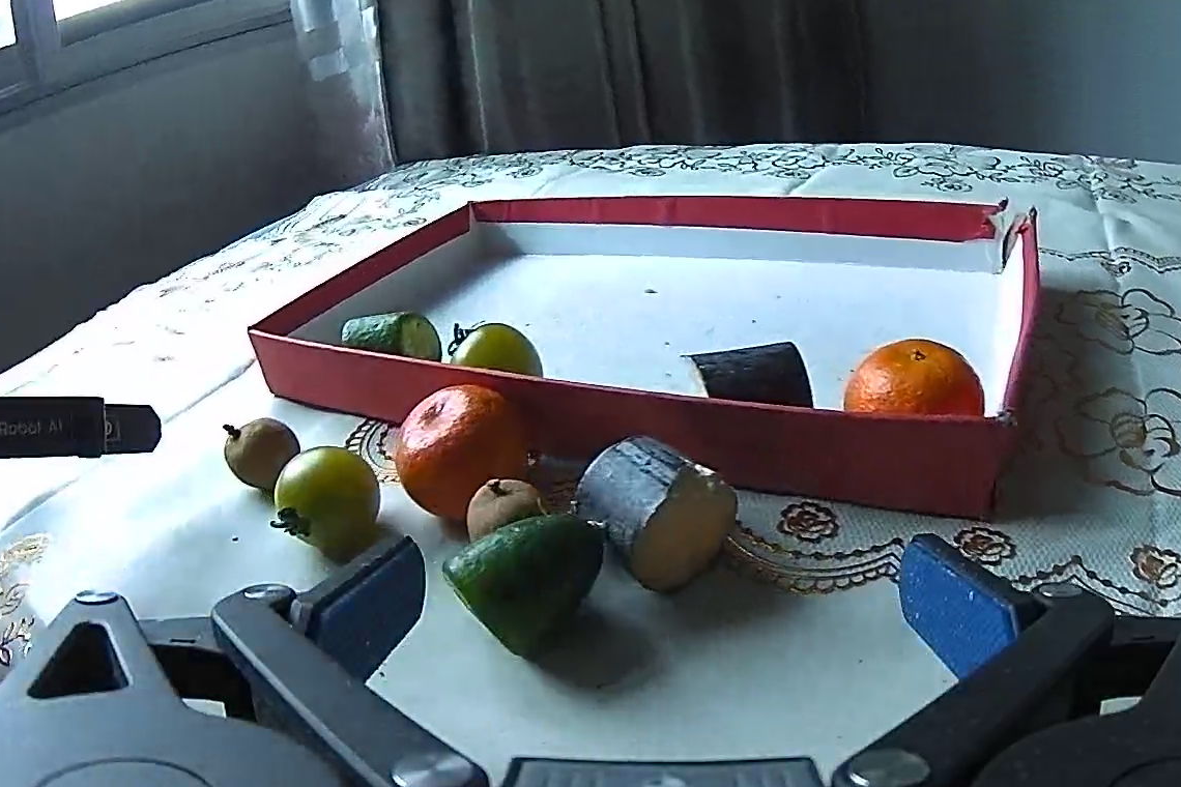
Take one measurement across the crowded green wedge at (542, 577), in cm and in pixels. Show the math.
True size: about 2.8 cm
Opposite edges: (497, 529), (576, 612)
Size in the image = sqrt((576 - 497)^2 + (612 - 529)^2) = 115 px
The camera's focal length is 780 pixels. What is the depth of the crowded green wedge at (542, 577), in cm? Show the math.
Depth = focal length * true size / size in the image = 780 * 2.8 / 115 = 19.0 cm
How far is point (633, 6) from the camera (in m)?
0.960
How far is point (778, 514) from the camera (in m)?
0.225
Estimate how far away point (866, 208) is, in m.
0.370
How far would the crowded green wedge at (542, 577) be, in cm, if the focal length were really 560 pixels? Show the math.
Depth = focal length * true size / size in the image = 560 * 2.8 / 115 = 13.6 cm
